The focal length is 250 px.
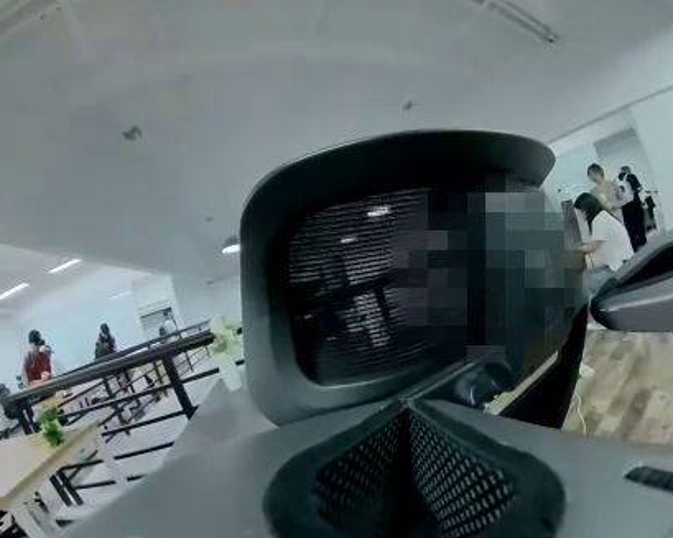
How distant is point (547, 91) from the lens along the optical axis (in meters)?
1.971

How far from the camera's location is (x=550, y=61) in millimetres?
1756

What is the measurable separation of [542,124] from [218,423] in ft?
13.550

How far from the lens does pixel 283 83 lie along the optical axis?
98.78 inches

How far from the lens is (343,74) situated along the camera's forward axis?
2534 millimetres

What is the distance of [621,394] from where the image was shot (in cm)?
67.2

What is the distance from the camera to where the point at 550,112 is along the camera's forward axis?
204.5cm

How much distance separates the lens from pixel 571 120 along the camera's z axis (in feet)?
5.969

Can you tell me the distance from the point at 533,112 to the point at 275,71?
3.218 meters

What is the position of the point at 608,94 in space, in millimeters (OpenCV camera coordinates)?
(2714, -1997, 1281)

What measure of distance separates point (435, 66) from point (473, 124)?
1.317m

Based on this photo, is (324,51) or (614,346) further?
(324,51)

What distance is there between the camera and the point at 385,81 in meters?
2.695

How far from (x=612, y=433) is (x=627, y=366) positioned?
63.0 centimetres

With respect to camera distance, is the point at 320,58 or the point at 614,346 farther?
the point at 320,58

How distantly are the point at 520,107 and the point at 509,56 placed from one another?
753 millimetres

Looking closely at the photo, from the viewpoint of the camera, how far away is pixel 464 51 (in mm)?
2191

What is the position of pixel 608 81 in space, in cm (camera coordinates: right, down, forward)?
(268.2, -213.6, 121.8)

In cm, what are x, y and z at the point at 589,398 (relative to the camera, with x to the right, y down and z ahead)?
(133.7, 75.3, 80.0)

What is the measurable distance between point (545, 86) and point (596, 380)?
134.93 inches
